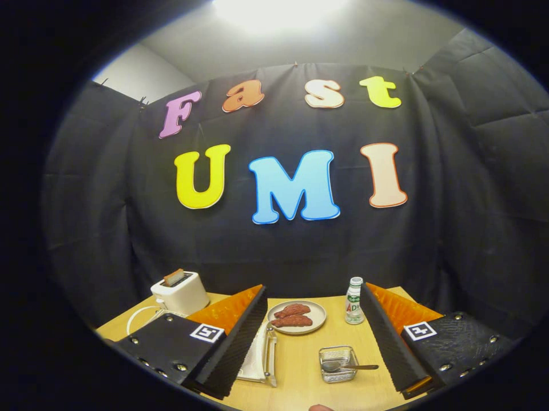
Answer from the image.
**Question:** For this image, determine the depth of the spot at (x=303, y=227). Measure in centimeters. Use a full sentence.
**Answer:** Looking through the camera, the spot at (x=303, y=227) is about 72.3 centimeters away.

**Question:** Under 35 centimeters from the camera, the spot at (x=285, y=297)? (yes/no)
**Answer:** No

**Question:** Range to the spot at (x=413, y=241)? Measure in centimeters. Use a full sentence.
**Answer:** The spot at (x=413, y=241) lies at roughly 61.4 centimeters from the camera.

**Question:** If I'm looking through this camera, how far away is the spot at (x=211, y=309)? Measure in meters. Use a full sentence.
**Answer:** Relative to the camera, the spot at (x=211, y=309) sits at a depth of 0.100 meters.

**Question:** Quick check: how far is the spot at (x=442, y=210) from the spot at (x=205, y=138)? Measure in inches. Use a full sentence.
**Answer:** The actual distance between the spot at (x=442, y=210) and the spot at (x=205, y=138) is close to 46.6 inches.

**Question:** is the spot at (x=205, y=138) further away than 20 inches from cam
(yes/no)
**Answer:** Yes

